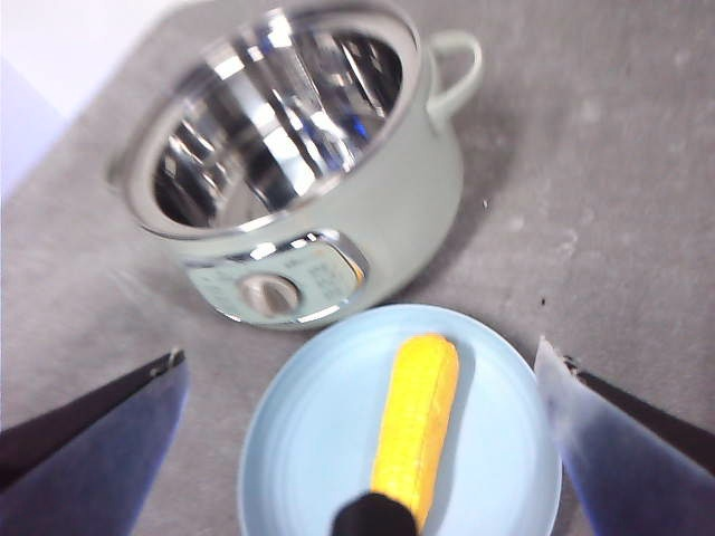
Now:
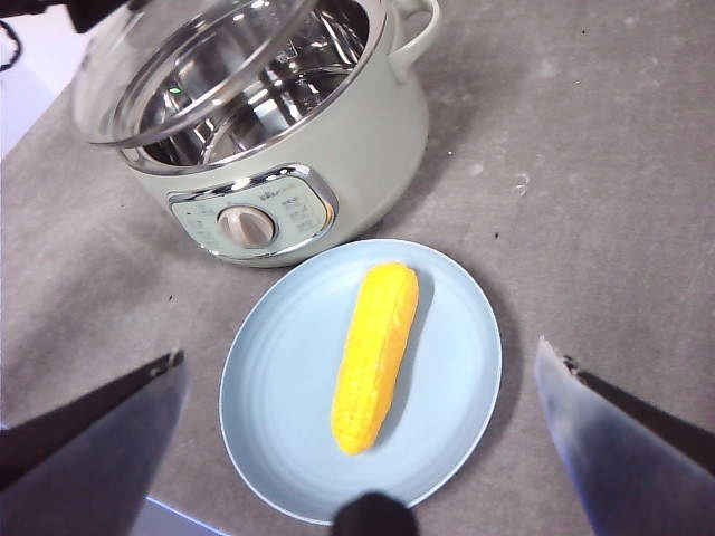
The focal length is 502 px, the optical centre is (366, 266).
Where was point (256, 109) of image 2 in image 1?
[273, 152]
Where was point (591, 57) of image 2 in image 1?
[638, 99]
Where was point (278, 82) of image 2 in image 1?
[299, 125]
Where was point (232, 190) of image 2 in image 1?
[254, 257]
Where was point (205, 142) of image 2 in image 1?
[216, 189]
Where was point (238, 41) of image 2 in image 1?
[254, 82]
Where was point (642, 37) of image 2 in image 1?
[694, 78]
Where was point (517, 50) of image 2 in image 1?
[555, 90]
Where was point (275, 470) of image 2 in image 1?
out of view
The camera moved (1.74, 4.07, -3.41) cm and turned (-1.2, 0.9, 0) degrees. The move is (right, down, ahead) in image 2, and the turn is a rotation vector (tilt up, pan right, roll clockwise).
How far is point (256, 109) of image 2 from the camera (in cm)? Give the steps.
Same point in image 1: (273, 152)
Lens distortion: small
Corrected for the turn = (273, 152) rotated by (1.2, -0.9, 0) degrees = (264, 141)
Parallax in y = 141 − 109 = 32 px
Pixels from centre = 141 − 266 = -125 px
Depth = (focal length × move down − pixels from centre × move ahead) / parallax = (502 × 4.07 − (-125) × (-3.41)) / 32 = (2043.14 − 426.25) / 32 = 1616.89 / 32 = 50.5 cm
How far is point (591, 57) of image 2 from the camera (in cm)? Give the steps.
Same point in image 1: (638, 99)
Lens distortion: small
Corrected for the turn = (638, 99) rotated by (1.2, -0.9, 0) degrees = (630, 89)
Parallax in x = 630 − 591 = 39 px
Pixels from centre = 630 − 366 = 264 px
Depth = (focal length × move right − pixels from centre × move ahead) / parallax = (502 × 1.74 − 264 × (-3.41)) / 39 = (873.48 − (-900.24)) / 39 = 1773.72 / 39 = 45.5 cm
